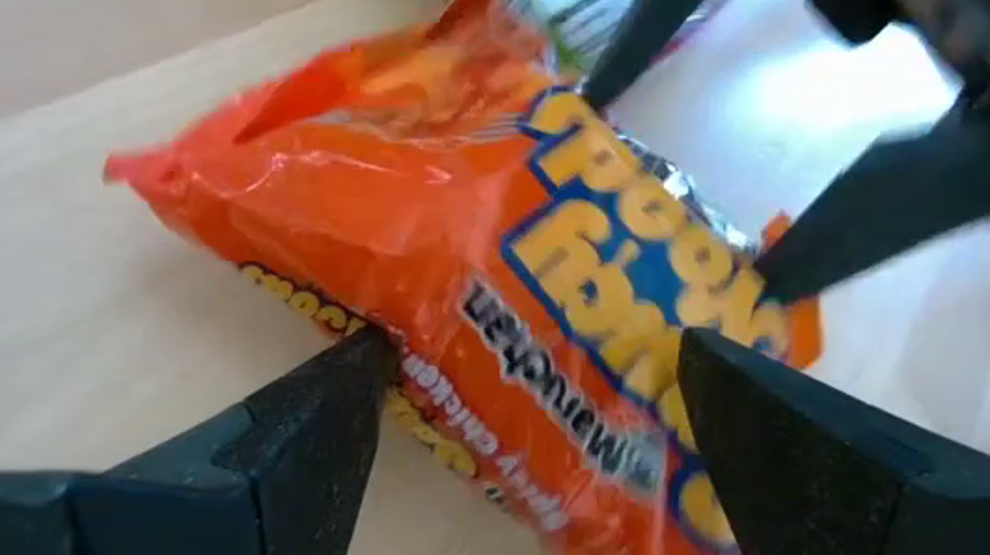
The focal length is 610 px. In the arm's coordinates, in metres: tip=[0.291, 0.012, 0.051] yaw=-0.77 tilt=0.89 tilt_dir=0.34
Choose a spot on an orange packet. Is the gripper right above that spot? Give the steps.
Orange packet: pixel (470, 257)
Where the gripper would land: (531, 349)
Offset right in the image ~ -0.013 m
Offset up in the image ~ 0.015 m
Image right, in the arm's axes = (cos(yaw), sin(yaw)) = (cos(-0.77), sin(-0.77)) = (0.718, -0.696)
Image up, in the arm's axes = (-sin(yaw), cos(yaw)) = (0.696, 0.718)
Move = offset right * image right + offset up * image up = -0.013 * (0.718, -0.696) + 0.015 * (0.696, 0.718) = (0.001, 0.020) m
Target = tip + move = (0.291, 0.012) + (0.001, 0.020) = (0.292, 0.032) m
Length of the move = sqrt(0.001**2 + 0.020**2) = 0.02002 m
Lined up (within 0.02 m)? 0.02002 >= 0.02, so no
